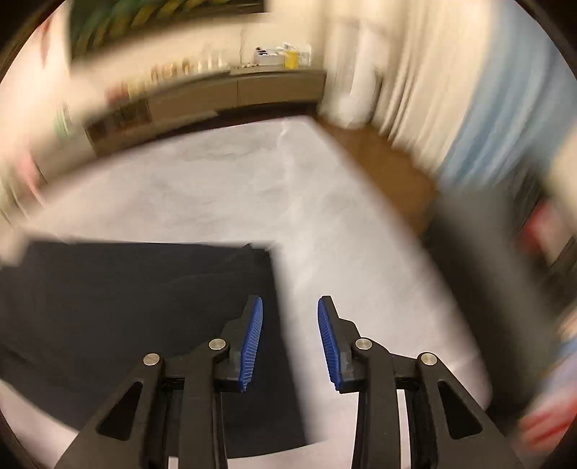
Question: Would the spot at (283, 175) be more than 80 cm from the camera in this shot?
Answer: no

Question: From the camera's point of view, is the spot at (170, 267) more than 12 cm away?
Answer: yes

Question: Camera distance of the spot at (382, 207) in centimetres? Reply in plain English.
Answer: It's roughly 31.9 cm from the lens.

Question: depth check: the spot at (261, 228) vs the spot at (403, 185), which is farther
Reply in plain English.
Answer: The spot at (403, 185) is deeper.

Question: The spot at (170, 267) to the spot at (261, 228), how far in centimetres? Reply in plain English.
Answer: Close to 13.1 cm.

